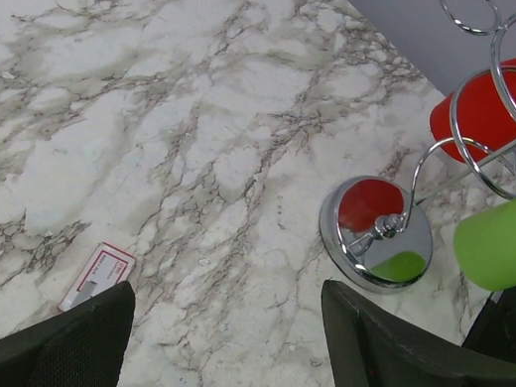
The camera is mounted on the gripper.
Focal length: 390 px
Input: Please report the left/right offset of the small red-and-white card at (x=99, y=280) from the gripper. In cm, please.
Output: 12.1 centimeters left
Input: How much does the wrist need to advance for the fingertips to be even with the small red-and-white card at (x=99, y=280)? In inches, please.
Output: 4.4 inches
